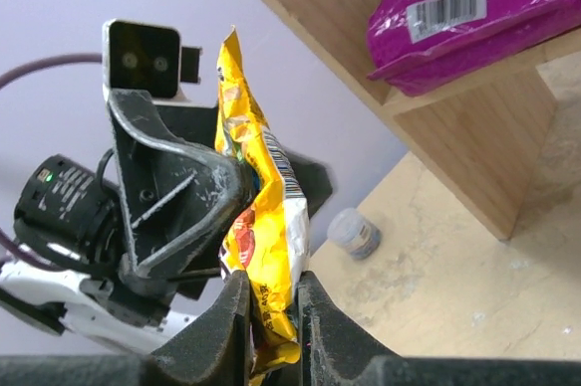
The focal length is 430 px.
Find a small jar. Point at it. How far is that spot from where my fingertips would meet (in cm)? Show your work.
Where the fingertips would meet: pixel (275, 280), depth ≈ 15.0 cm
Small jar: pixel (351, 232), depth ≈ 61.5 cm
Ahead = object depth - fingertip depth = 61.5 - 15.0 = 46.5 cm
Right of the fingertips ≈ 10.2 cm
Down from the fingertips ≈ -2.1 cm
Straight-line distance = sqrt(ahead^2 + right^2 + down^2) = sqrt(46.5^2 + 10.2^2 + (-2.1)^2) = 47.7 cm
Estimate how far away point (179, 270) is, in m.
0.194
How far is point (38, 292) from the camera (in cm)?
46.2
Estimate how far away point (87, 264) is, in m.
0.303
